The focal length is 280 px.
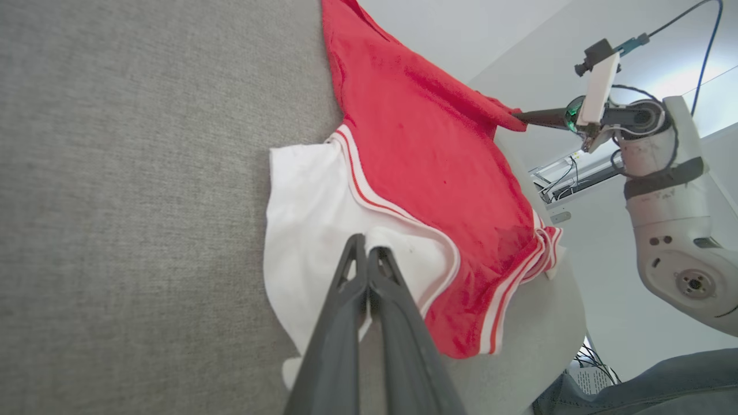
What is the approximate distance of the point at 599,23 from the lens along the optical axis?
2.214ft

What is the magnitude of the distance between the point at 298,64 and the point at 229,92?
0.063 metres

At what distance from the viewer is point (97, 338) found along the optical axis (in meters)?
0.093

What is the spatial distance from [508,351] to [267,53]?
0.309 meters

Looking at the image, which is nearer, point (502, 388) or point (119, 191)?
point (119, 191)

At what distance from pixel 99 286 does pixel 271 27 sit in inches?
7.26

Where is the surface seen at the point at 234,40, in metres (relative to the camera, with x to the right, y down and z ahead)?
(-0.081, -0.098, 0.172)

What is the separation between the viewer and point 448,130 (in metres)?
0.303

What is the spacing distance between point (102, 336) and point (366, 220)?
0.400 feet

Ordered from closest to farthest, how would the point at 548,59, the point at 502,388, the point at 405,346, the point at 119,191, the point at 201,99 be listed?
the point at 405,346 < the point at 119,191 < the point at 201,99 < the point at 502,388 < the point at 548,59

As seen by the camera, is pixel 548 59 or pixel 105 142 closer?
pixel 105 142

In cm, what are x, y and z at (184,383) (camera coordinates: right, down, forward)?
(-6.9, 6.9, 10.5)

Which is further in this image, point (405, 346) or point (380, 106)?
point (380, 106)

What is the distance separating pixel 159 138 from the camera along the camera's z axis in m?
0.124

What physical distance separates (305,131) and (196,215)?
82 millimetres

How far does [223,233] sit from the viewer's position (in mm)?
127

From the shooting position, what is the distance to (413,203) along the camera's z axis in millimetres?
214

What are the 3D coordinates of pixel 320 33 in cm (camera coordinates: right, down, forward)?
(-3.9, -13.8, 23.2)

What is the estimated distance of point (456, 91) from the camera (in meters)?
0.317

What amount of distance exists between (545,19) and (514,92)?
0.233 m

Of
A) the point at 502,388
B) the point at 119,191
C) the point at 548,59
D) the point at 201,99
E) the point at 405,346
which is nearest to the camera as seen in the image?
the point at 405,346

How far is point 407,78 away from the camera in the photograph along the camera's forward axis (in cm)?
28.0

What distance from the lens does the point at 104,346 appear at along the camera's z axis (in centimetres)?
9.3
